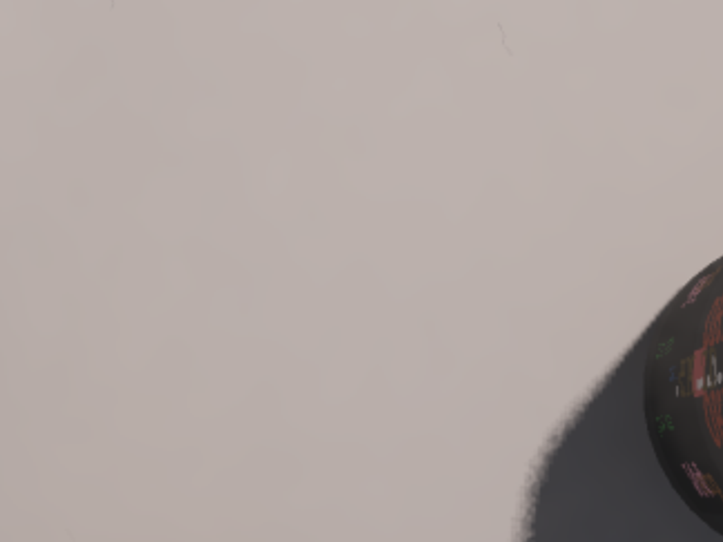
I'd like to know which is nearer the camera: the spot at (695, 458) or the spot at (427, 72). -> the spot at (695, 458)
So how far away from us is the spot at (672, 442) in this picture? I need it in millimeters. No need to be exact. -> Estimated at 393 millimetres.
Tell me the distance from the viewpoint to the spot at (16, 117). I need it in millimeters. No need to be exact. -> About 435 millimetres.
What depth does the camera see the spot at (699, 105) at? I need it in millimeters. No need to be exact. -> Roughly 438 millimetres.
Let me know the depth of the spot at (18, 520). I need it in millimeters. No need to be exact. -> It's 421 millimetres away.
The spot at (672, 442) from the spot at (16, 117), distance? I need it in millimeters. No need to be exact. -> Around 193 millimetres.
